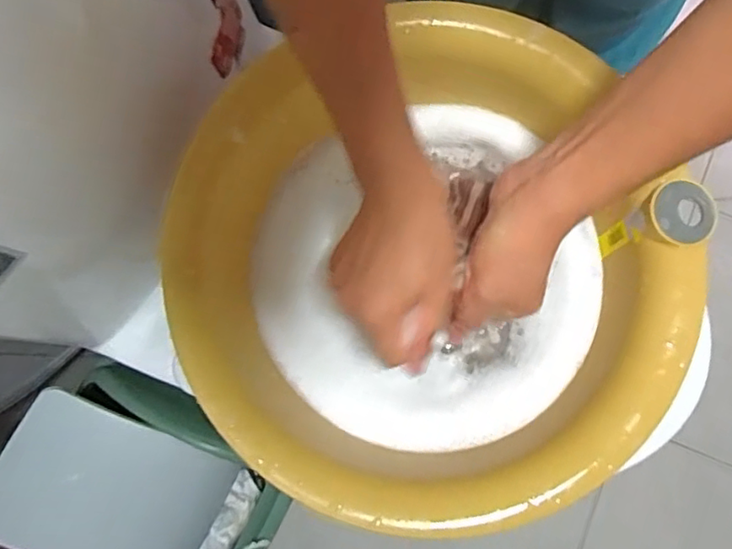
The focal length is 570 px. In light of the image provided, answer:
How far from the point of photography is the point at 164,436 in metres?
0.63

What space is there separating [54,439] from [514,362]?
0.44 metres

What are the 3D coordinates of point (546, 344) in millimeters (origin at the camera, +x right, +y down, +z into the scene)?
(148, 57, 454)

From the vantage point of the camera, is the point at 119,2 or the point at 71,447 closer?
the point at 119,2

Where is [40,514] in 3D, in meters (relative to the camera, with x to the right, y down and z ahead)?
(-0.306, 0.227, 0.581)

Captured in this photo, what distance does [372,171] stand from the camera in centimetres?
31.6

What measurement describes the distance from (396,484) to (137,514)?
37.2 centimetres

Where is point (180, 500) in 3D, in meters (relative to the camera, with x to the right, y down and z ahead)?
(-0.198, 0.244, 0.646)

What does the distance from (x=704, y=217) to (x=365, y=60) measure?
0.884 ft

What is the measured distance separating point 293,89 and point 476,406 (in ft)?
0.94

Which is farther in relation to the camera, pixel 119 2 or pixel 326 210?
pixel 326 210

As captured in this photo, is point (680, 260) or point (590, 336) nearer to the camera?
point (680, 260)

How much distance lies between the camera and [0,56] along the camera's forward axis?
0.36m

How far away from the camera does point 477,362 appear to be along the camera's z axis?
0.47 m

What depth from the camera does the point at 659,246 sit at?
0.40 m

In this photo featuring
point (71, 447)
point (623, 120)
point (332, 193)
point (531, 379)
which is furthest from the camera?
point (71, 447)

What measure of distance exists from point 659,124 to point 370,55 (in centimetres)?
15.1

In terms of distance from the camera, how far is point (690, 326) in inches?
14.73

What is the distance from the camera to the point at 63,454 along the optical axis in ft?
1.92

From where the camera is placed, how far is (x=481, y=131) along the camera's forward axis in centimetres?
47.2

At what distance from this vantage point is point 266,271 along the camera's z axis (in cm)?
48.2

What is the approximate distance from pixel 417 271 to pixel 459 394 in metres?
0.18

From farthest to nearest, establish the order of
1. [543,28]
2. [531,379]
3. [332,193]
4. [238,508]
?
[238,508]
[332,193]
[531,379]
[543,28]
